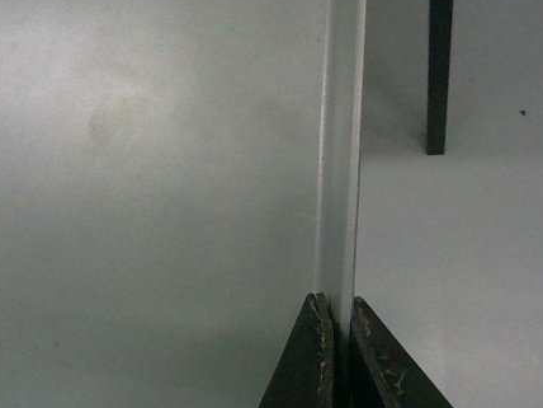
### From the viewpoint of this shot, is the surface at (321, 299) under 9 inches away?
Yep.

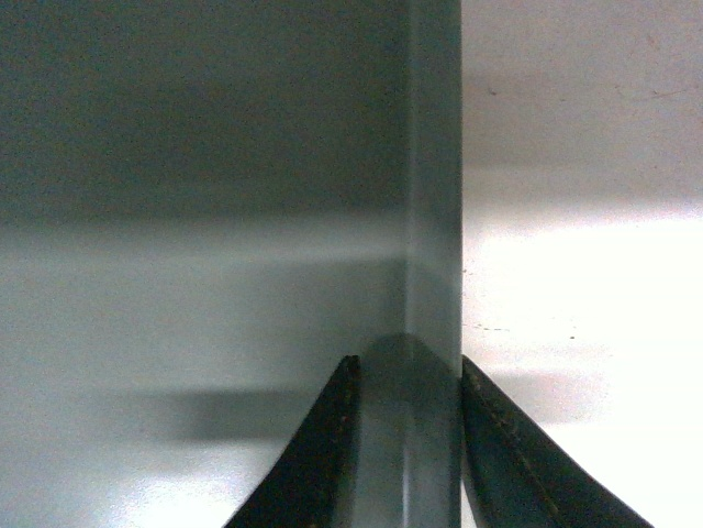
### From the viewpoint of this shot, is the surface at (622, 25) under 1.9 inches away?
Nope.

